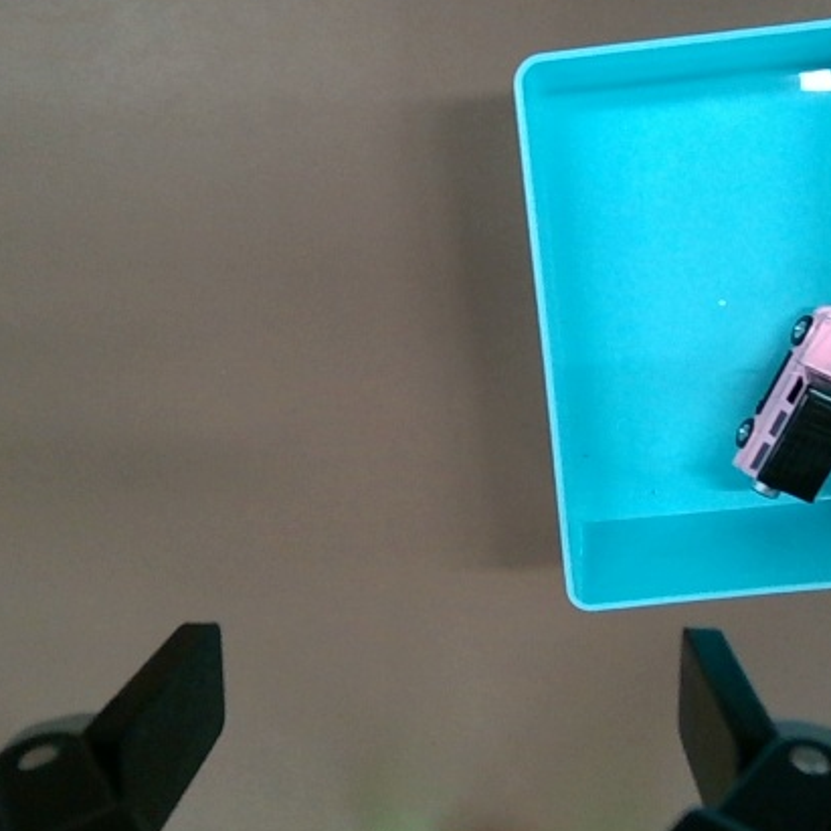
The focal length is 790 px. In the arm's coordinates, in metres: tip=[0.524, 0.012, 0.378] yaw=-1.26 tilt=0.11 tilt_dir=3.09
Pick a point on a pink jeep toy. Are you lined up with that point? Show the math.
Pink jeep toy: at (809, 403)
Where the gripper would land: (509, 328)
Gap right in the image ≈ 0.189 m
Gap up in the image ≈ -0.039 m
Image right, in the arm's axes = (cos(yaw), sin(yaw)) = (cos(-1.26), sin(-1.26)) = (0.306, -0.952)
Image up, in the arm's axes = (-sin(yaw), cos(yaw)) = (0.952, 0.306)
Move = gap right × image right + gap up × image up = 0.189 × (0.306, -0.952) + (-0.039) × (0.952, 0.306) = (0.021, -0.192) m
New position = tip + move = (0.524, 0.012) + (0.021, -0.192) = (0.545, -0.180) m
Length of the move = √(0.021² + (-0.192)²) = 0.193 m
Lined up (within 0.02 m)? 0.193 ≥ 0.02, so no
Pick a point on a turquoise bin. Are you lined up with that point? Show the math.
Turquoise bin: at (668, 278)
Where the gripper would land: (509, 328)
Gap right in the image ≈ 0.107 m
Gap up in the image ≈ 0.035 m
Image right, in the arm's axes = (cos(yaw), sin(yaw)) = (cos(-1.26), sin(-1.26)) = (0.306, -0.952)
Image up, in the arm's axes = (-sin(yaw), cos(yaw)) = (0.952, 0.306)
Move = gap right × image right + gap up × image up = 0.107 × (0.306, -0.952) + 0.035 × (0.952, 0.306) = (0.066, -0.091) m
New position = tip + move = (0.524, 0.012) + (0.066, -0.091) = (0.590, -0.079) m
Length of the move = √(0.066² + (-0.091)²) = 0.112 m
Lined up (within 0.02 m)? 0.112 ≥ 0.02, so no
